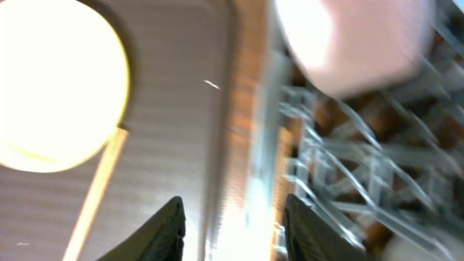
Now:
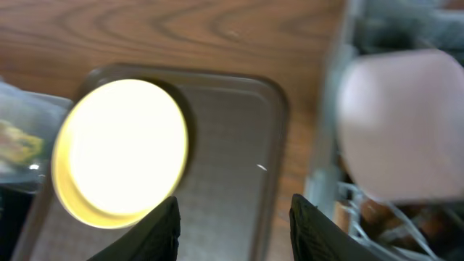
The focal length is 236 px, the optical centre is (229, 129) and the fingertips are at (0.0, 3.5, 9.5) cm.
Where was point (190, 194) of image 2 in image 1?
[138, 122]
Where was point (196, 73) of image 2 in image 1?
out of view
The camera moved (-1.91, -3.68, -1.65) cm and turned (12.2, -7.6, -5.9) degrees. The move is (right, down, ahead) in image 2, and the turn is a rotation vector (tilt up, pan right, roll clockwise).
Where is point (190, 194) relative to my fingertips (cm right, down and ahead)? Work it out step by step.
In image 1: (138, 122)
Lens distortion: small
Corrected for the turn = (138, 122) rotated by (-12.2, 7.6, 5.9) degrees = (170, 164)
Disparity in y = 164 − 194 = -30 px
Pixels from centre = 164 − 129 = 35 px
Depth = (focal length × move down − pixels from centre × move ahead) / disparity = (236 × (-3.68) − 35 × (-1.65)) / (-30) = (-868.48 − (-57.75)) / (-30) = -810.73 / (-30) = 27.0 cm
Right of the camera ≈ -4.6 cm
Down from the camera ≈ 7.5 cm
From the fingertips = (right, down, depth) − fingertips = (-4.6, 7.5, 27.0) − (0.0, 3.5, 9.5) = (-4.6, 4.0, 17.5) cm
Would closing now pinch that exact spot? no
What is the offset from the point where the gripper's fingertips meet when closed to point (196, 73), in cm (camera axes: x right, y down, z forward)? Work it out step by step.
In image 1: out of view, so can't triangulate
Depth by eye ≈ 30.9 cm
Right of the camera = (x − centre x) × depth / focal length = (196 − 229) × 30.9 / 236 = -4.3 cm
Down from the camera = (y − centre y) × depth / focal length = (73 − 129) × 30.9 / 236 = -7.3 cm
From the fingertips = (right, down, depth) − fingertips = (-4.3, -7.3, 30.9) − (0.0, 3.5, 9.5) = (-4.3, -10.8, 21.4) cm
Would closing now pinch that exact spot? no
